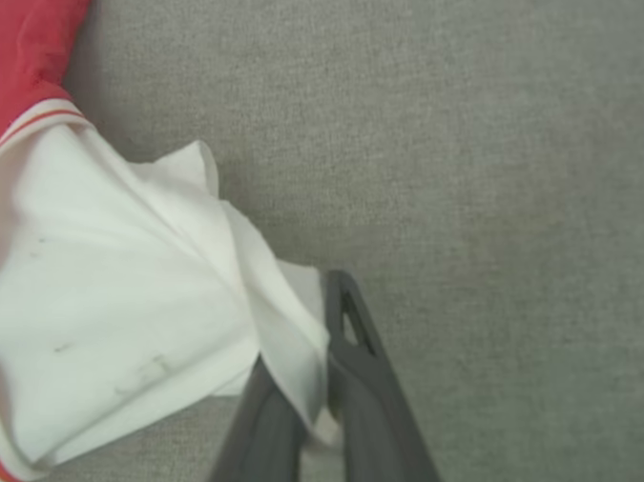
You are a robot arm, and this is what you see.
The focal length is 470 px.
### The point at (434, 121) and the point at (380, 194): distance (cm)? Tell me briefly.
Somewhere around 3.4 cm.

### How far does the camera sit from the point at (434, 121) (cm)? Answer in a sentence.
It's roughly 17.1 cm from the lens.

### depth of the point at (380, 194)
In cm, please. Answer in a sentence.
That's 16.6 cm.

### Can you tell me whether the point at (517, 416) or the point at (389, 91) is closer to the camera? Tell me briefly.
the point at (517, 416)

